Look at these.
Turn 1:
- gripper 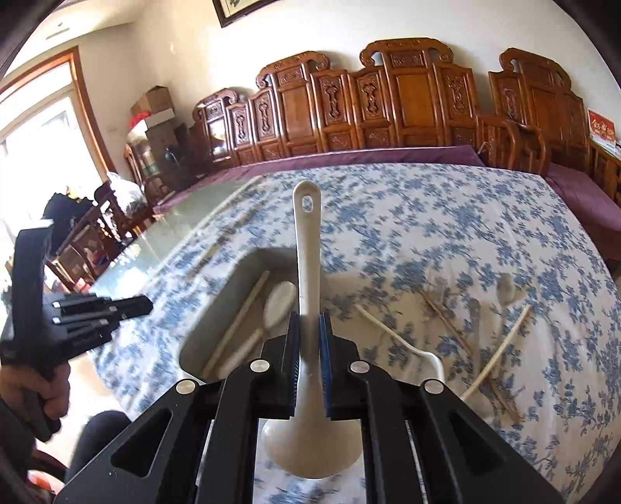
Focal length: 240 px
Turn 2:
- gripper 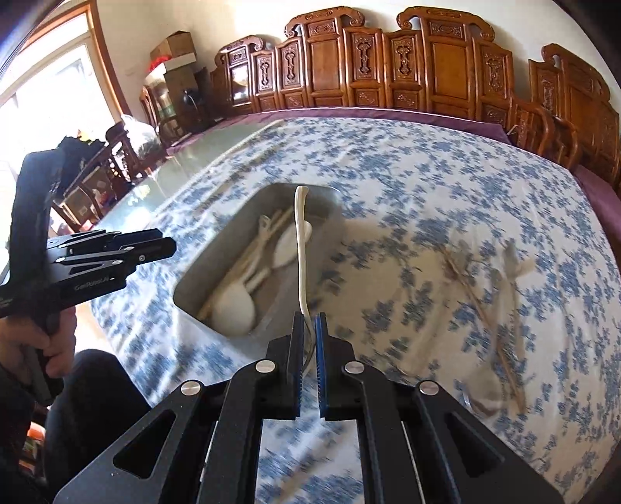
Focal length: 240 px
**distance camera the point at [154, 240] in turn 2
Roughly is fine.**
Approximately 17 cm.

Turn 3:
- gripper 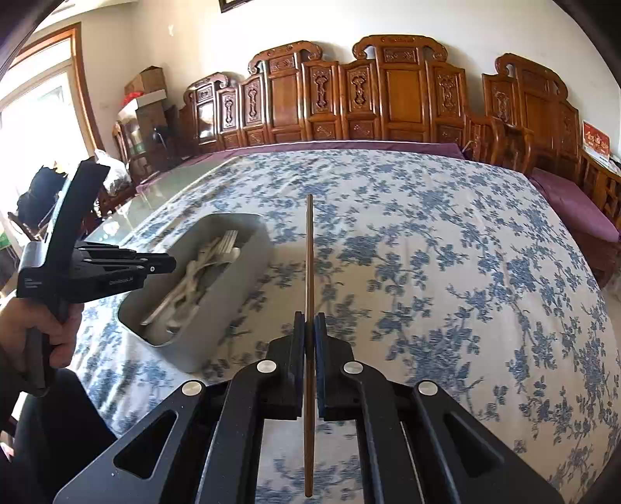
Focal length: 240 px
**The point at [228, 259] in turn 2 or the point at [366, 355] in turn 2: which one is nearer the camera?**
It looks like the point at [366, 355] in turn 2 is nearer.

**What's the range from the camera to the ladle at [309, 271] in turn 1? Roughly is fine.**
Roughly 11 cm from the viewpoint.

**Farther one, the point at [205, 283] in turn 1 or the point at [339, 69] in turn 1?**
Looks like the point at [339, 69] in turn 1.

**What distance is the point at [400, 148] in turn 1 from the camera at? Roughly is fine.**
108 cm, roughly.

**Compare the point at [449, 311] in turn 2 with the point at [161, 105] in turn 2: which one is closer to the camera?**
Looks like the point at [449, 311] in turn 2.

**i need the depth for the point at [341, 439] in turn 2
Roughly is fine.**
15 cm or so.

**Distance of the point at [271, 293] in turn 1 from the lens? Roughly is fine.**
Looks like 35 cm.

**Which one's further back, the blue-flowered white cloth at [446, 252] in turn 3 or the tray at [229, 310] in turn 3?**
the blue-flowered white cloth

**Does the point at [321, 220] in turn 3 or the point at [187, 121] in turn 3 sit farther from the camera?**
The point at [187, 121] in turn 3 is further.

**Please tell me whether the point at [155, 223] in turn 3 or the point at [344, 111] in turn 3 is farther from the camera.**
Looks like the point at [344, 111] in turn 3.

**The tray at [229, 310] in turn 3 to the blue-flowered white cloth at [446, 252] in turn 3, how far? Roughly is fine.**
That's roughly 28 cm.

